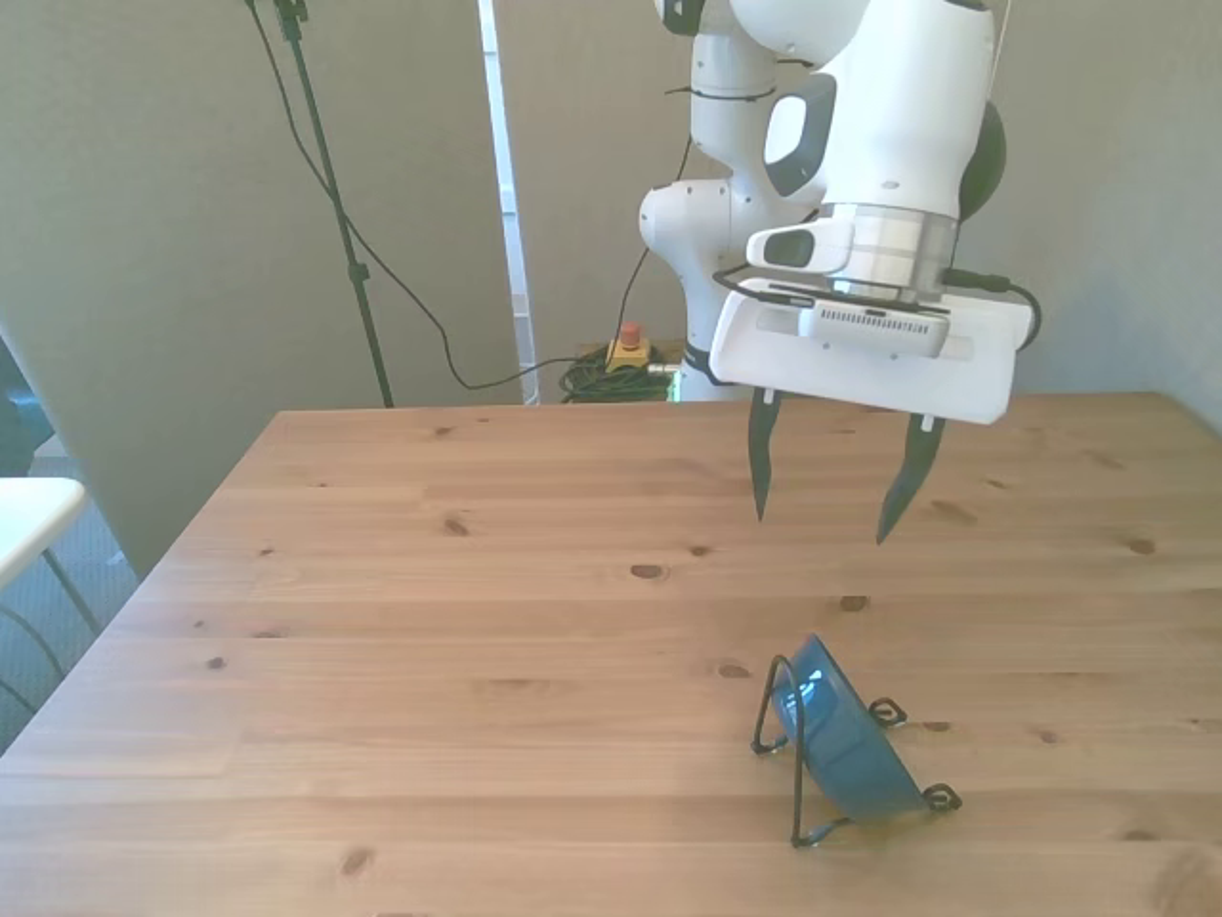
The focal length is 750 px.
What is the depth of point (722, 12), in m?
0.810
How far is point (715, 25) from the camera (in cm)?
83.2
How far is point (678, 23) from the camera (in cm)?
83.0
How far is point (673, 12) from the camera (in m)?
0.816
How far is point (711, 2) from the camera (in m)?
0.801
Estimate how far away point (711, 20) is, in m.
0.821
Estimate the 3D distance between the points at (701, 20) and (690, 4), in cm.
2.5
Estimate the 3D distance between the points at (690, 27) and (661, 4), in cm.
3.9
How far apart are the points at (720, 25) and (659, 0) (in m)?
0.073
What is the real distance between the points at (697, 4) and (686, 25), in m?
0.034
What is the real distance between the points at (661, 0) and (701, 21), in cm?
4.9
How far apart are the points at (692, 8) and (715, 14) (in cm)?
2.8
